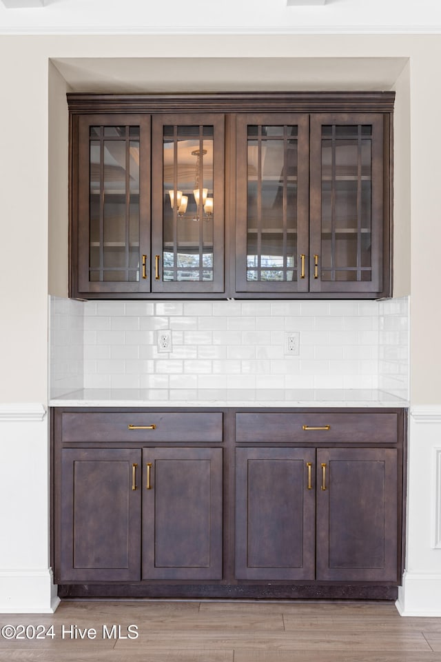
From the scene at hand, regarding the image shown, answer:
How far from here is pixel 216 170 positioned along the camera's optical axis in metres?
2.74

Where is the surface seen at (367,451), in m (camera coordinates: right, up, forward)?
(0.67, -0.55, 2.54)

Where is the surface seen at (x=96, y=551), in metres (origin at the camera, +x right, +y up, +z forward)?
(-0.57, -1.01, 2.54)

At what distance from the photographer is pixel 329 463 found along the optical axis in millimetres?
2539

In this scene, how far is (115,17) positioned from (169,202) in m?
0.84

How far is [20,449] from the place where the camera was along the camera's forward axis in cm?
253

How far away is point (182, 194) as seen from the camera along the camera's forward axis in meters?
2.75

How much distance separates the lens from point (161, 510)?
2543 mm

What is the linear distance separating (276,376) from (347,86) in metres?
1.53

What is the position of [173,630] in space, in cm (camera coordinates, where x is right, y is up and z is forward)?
(-20, -126, 234)

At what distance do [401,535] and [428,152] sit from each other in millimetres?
1742

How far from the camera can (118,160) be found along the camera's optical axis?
277 centimetres

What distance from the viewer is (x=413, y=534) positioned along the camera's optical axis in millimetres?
2508

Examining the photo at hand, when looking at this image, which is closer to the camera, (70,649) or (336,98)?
(70,649)

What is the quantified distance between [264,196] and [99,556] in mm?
1883

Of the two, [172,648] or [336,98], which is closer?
[172,648]

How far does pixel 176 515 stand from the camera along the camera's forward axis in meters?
2.54

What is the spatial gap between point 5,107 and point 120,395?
1.44 metres

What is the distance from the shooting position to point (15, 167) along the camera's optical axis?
2525 mm

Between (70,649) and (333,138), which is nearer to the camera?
(70,649)

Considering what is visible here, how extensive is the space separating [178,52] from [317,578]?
96.4 inches
